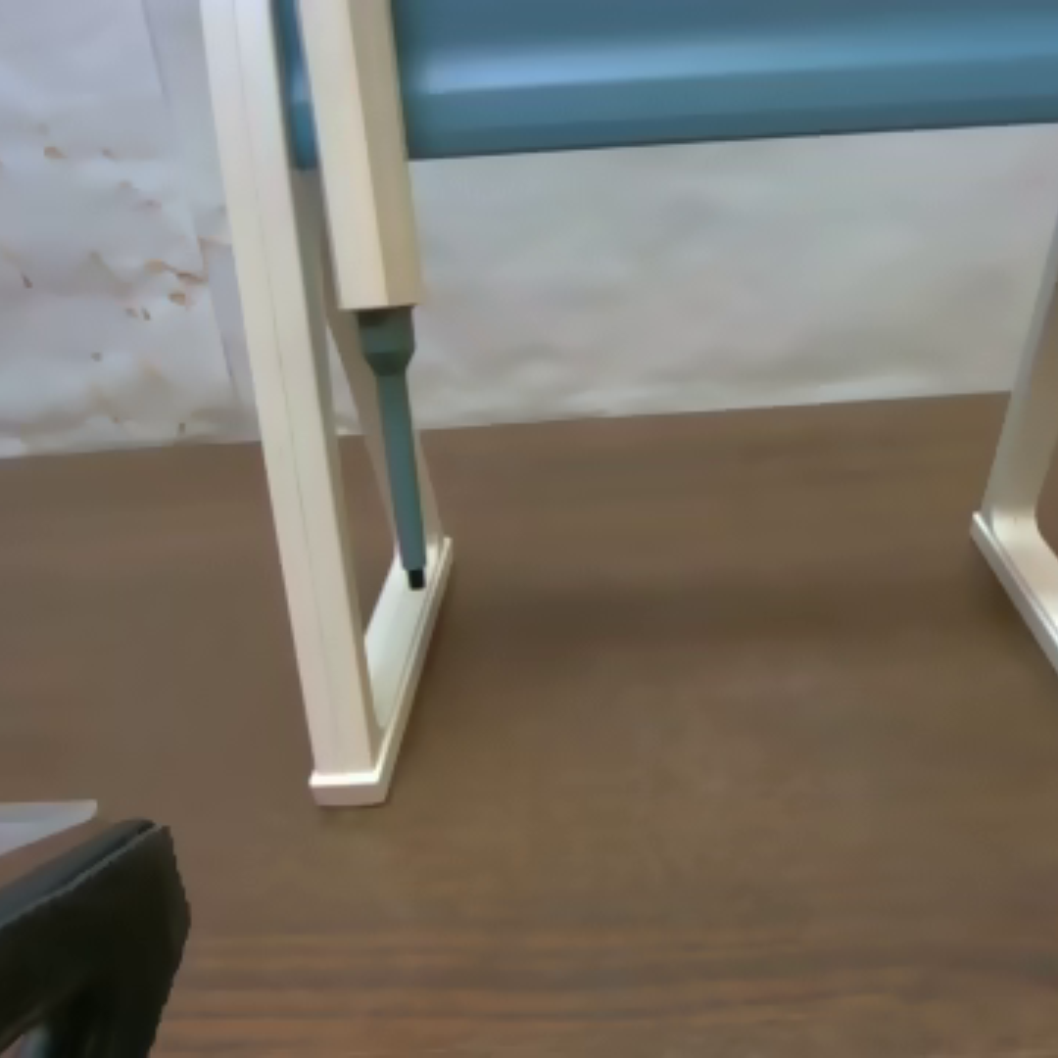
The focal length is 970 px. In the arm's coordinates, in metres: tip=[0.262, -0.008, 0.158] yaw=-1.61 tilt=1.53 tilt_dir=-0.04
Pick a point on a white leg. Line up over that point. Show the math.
White leg: at (360, 665)
Going straight down, the gripper lands: below the image
Offset right in the image ≈ -0.103 m
Offset up in the image ≈ 0.197 m
Image right, in the arm's axes = (cos(yaw), sin(yaw)) = (cos(-1.61), sin(-1.61)) = (-0.039, -0.999)
Image up, in the arm's axes = (-sin(yaw), cos(yaw)) = (0.999, -0.039)
Move = offset right × image right + offset up × image up = -0.103 × (-0.039, -0.999) + 0.197 × (0.999, -0.039) = (0.201, 0.095) m
Goal = tip + move = (0.262, -0.008) + (0.201, 0.095) = (0.463, 0.087) m
Length of the move = √(0.201² + 0.095²) = 0.222 m
Lined up before the move (within 0.02 m)? 0.222 ≥ 0.02, so no
